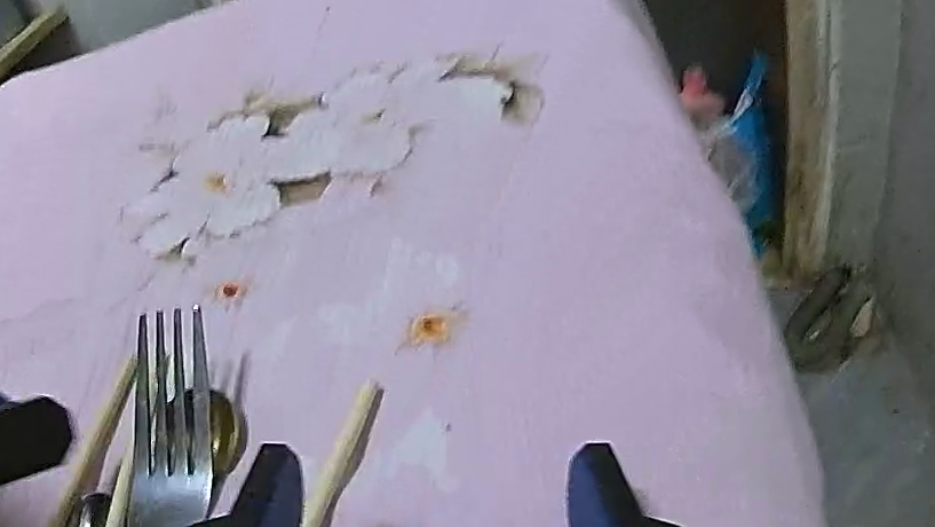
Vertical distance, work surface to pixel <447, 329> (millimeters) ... 0
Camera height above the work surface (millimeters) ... 128
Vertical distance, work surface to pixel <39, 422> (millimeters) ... 30
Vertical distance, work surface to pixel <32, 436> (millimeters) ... 29
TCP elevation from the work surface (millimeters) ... 18
